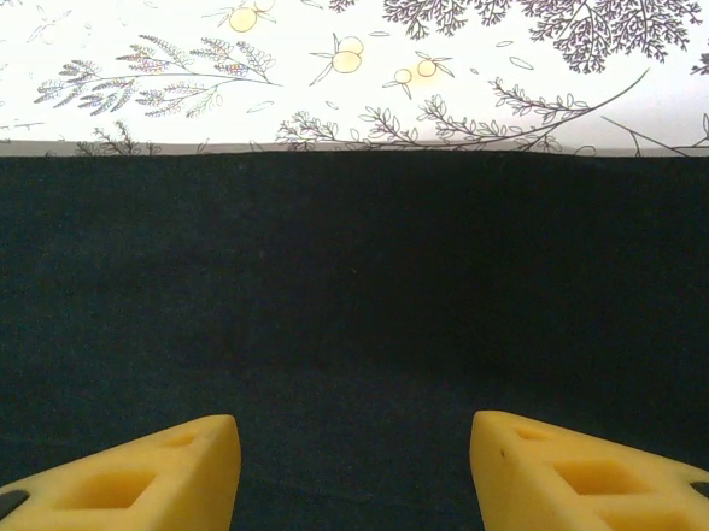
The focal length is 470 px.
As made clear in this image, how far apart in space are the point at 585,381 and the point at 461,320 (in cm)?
4.2

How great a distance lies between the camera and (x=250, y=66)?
0.599 feet

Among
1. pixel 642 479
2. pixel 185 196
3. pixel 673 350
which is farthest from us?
pixel 185 196

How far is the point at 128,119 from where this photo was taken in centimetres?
18.9

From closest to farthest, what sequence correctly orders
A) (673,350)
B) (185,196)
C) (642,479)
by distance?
(642,479)
(673,350)
(185,196)

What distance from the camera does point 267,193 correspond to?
0.553 feet

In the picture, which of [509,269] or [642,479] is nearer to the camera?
[642,479]

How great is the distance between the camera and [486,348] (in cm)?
15.3

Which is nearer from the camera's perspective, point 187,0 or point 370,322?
point 370,322

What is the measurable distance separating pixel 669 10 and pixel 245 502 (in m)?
0.222

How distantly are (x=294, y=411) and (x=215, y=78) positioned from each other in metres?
0.131

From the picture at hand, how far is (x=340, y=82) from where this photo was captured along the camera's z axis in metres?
0.176

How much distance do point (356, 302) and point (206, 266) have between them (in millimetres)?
57

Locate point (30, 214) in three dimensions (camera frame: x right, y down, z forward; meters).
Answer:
(-0.131, -0.020, 0.186)

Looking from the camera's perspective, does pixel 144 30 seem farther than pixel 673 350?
Yes

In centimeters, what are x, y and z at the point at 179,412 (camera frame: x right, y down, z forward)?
(-6.3, 5.2, 16.8)

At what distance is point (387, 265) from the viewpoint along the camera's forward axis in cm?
16.2

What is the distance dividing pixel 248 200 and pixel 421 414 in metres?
0.095

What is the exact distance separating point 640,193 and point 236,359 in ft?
0.481

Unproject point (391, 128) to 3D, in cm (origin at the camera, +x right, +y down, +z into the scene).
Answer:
(1.3, -5.0, 17.1)

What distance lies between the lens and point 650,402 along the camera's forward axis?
0.473 feet

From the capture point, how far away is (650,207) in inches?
5.91

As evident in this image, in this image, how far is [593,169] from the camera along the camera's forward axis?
154 millimetres
